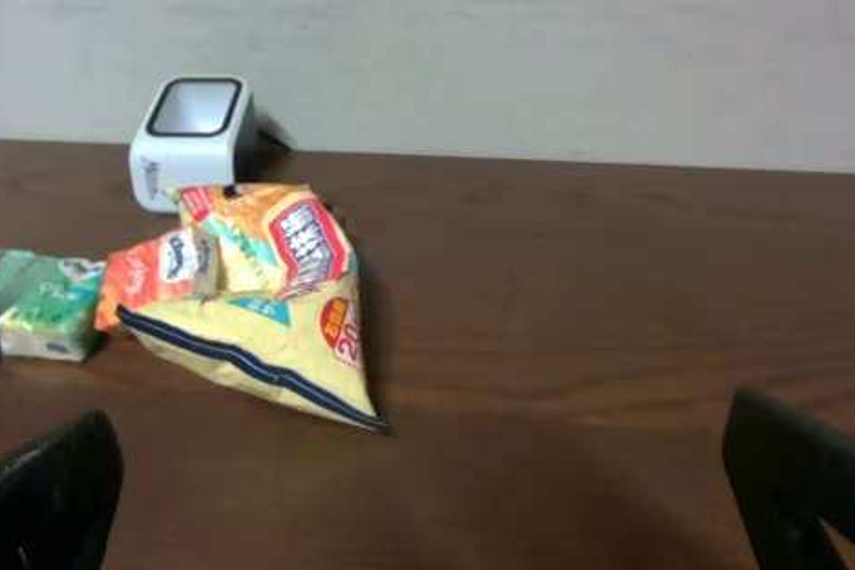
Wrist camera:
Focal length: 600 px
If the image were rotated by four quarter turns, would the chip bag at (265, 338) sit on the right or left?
Left.
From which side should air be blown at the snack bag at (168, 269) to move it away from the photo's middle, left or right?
Right.
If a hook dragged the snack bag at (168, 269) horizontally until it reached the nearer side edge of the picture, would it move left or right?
Left.
